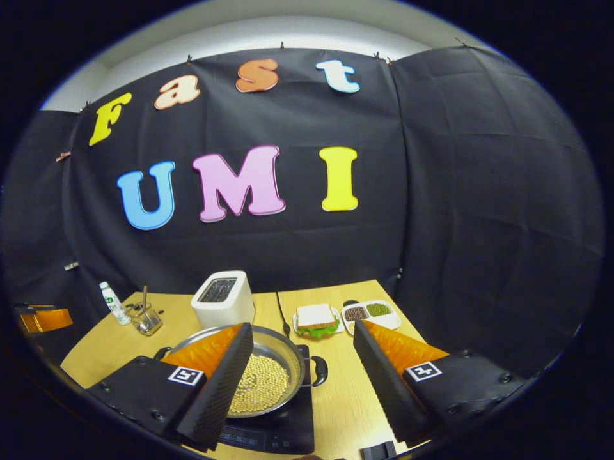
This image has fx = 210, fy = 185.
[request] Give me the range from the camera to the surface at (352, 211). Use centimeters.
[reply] 90.0 cm
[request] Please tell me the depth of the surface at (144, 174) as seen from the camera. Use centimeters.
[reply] 67.6 cm
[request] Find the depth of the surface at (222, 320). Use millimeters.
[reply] 453 mm
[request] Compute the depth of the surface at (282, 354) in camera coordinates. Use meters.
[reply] 0.359 m
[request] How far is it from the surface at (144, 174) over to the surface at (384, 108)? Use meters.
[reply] 1.190 m
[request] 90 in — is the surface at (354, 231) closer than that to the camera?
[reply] yep
